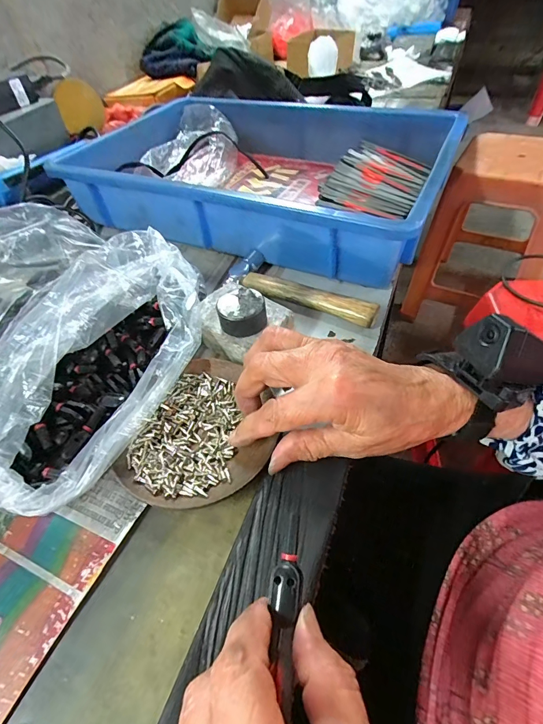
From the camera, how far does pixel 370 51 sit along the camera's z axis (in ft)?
3.280

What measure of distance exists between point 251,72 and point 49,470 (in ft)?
2.111

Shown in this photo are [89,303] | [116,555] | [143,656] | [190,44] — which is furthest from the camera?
[190,44]

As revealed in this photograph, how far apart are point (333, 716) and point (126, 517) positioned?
15.5cm

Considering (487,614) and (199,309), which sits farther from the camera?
(199,309)

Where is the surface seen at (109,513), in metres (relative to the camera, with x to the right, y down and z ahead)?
(-0.101, 0.095, 0.235)

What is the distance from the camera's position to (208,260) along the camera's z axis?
42.5 centimetres

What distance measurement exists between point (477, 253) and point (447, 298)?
0.374m

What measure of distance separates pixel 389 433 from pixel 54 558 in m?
0.209

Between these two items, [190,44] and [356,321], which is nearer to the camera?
[356,321]

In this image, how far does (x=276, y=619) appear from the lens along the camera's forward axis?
153 mm

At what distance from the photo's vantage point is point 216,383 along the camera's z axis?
0.943 feet

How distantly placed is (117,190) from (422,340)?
1.067 m

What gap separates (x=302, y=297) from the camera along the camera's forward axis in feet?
1.144

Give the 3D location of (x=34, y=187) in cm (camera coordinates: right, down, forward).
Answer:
(-30.5, -22.5, 48.4)

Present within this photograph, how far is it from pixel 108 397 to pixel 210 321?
0.098 meters

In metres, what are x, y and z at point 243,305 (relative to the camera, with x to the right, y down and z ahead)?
(-0.022, -0.044, 0.289)

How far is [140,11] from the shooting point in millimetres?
751

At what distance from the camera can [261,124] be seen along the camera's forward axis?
561 mm

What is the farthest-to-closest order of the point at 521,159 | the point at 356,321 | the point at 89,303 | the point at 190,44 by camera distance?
the point at 521,159 → the point at 190,44 → the point at 356,321 → the point at 89,303

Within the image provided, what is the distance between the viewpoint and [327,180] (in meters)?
0.449

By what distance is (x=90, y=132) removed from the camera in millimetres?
583

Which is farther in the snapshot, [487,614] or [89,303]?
[89,303]
